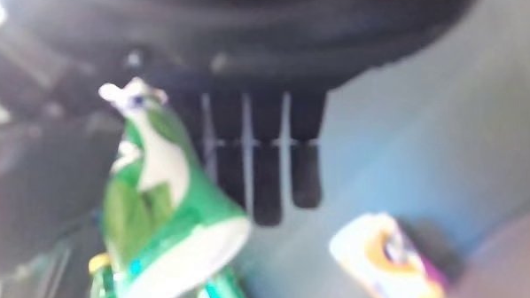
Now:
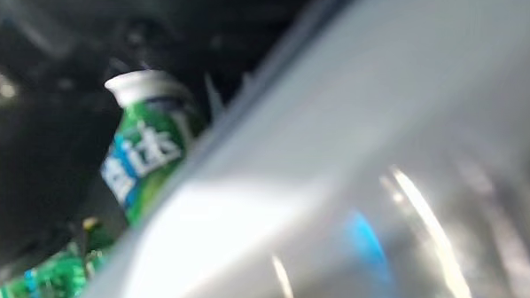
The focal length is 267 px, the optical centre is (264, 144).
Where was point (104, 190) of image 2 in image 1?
on the gripper
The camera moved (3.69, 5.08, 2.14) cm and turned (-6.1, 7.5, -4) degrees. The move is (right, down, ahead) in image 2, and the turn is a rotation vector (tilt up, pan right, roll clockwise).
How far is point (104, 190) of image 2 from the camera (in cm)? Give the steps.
In image 1: it moves with the camera, so can't triangulate
Depth ≈ 7.1 cm
